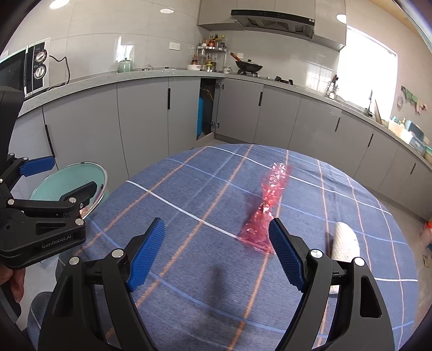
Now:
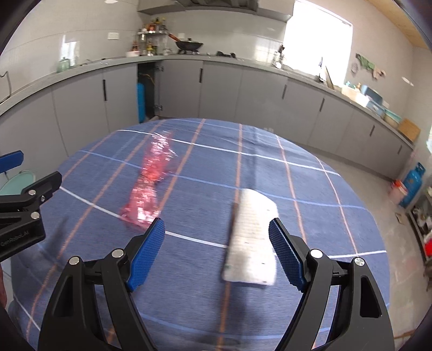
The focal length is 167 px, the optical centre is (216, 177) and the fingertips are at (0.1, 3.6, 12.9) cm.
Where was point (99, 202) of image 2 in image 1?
[209, 220]
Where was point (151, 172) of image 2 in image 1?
[271, 200]
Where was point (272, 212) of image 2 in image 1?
[356, 241]
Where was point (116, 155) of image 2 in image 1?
[216, 173]
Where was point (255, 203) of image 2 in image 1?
[346, 235]
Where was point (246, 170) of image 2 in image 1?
[329, 205]
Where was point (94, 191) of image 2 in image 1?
[201, 207]
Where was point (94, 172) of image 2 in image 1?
[195, 186]
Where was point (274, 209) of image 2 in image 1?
[356, 239]
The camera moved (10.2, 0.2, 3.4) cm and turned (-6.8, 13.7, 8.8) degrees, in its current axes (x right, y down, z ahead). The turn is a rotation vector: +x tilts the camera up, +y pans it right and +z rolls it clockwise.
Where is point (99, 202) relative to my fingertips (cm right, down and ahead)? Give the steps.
Same point in image 1: (209, 220)
Lens distortion: too large to triangulate
Depth by eye ≈ 17.9 cm
Right of the camera ≈ -15.3 cm
Down from the camera ≈ 3.4 cm
Offset = (right, down, depth) - fingertips = (-15.3, 3.4, 17.9) - (0.1, 3.6, 12.9) = (-15.4, -0.2, 5.0) cm
Between the fingers? no
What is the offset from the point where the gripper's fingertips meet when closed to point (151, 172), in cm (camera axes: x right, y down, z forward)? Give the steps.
Same point in image 1: (271, 200)
Lens distortion: too large to triangulate
Depth by eye ≈ 19.7 cm
Right of the camera ≈ -8.0 cm
Down from the camera ≈ -0.5 cm
Offset = (right, down, depth) - fingertips = (-8.0, -0.5, 19.7) - (0.1, 3.6, 12.9) = (-8.1, -4.1, 6.8) cm
Between the fingers? no
